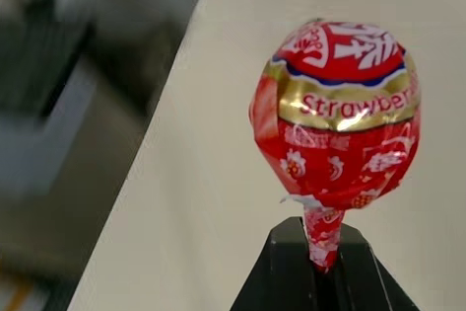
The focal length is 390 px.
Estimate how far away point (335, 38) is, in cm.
6.6
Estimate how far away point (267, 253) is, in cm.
7.5
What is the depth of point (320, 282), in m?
0.074
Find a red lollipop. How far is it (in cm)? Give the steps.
Position in the image: (337, 108)
Opposite edges: (283, 185), (398, 43)
Apparent span = √((398 - 283)² + (185 - 43)²) = 183 px
True span ≈ 3.1 cm
Depth = focal length · true span / apparent span = 390 · 3.1 / 183 = 6.6 cm
